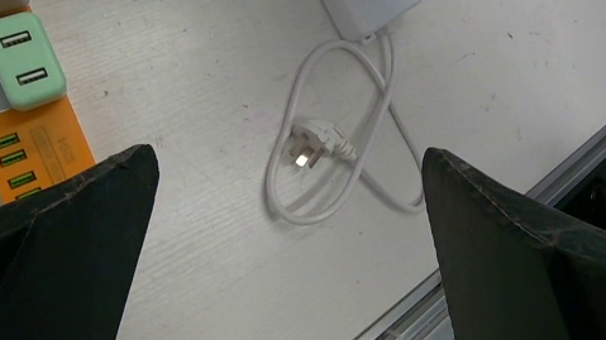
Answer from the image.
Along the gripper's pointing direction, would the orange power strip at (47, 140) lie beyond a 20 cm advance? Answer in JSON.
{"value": false}
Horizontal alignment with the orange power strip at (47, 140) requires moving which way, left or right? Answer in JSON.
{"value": "left"}
